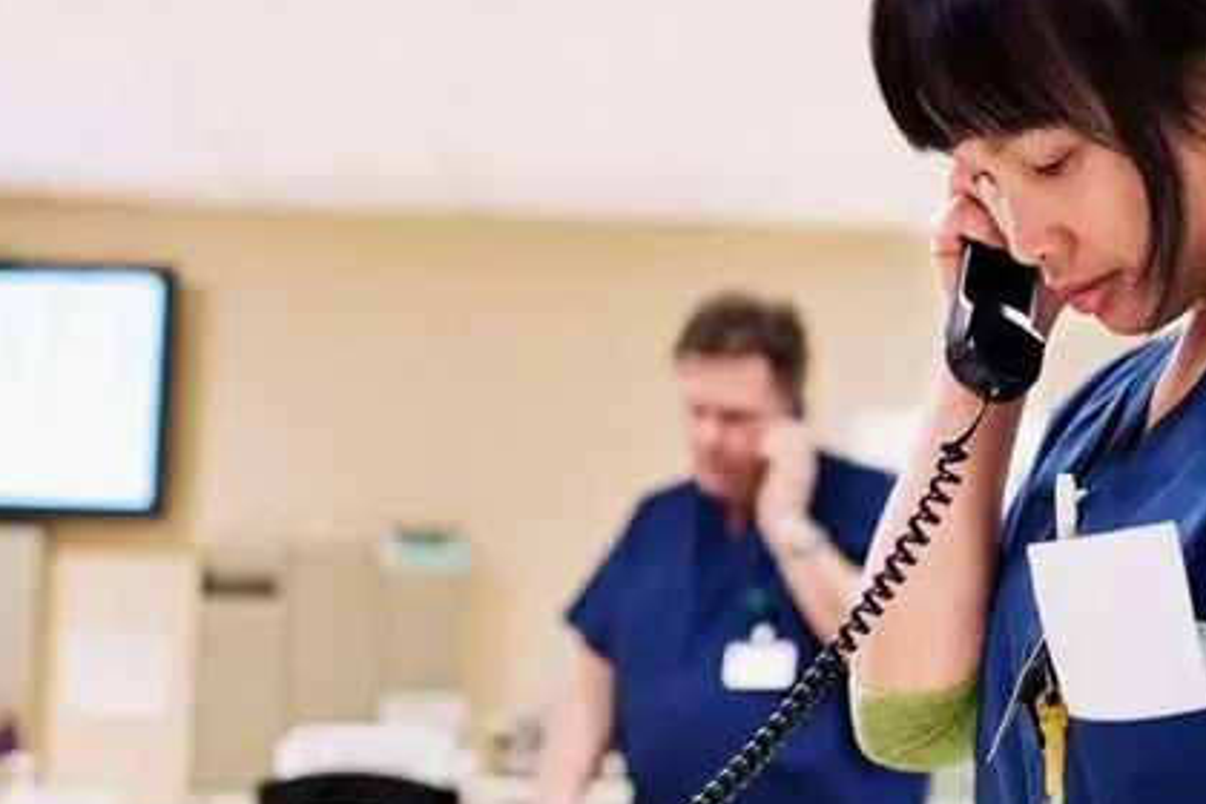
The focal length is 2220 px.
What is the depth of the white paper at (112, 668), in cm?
527.3
